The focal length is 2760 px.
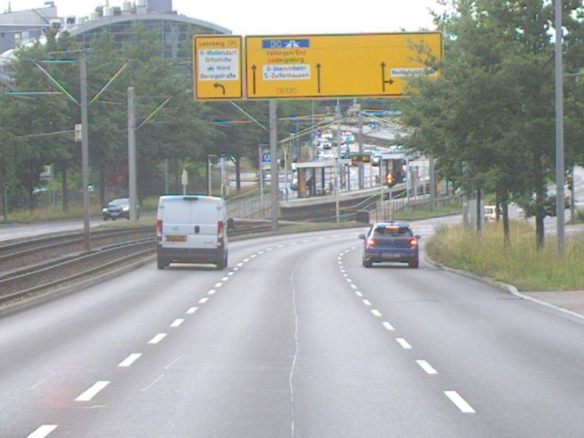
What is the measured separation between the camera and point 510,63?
69.6 metres

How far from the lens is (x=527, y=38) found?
7281cm

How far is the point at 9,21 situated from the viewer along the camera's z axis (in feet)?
199

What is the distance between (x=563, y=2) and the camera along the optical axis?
228 ft
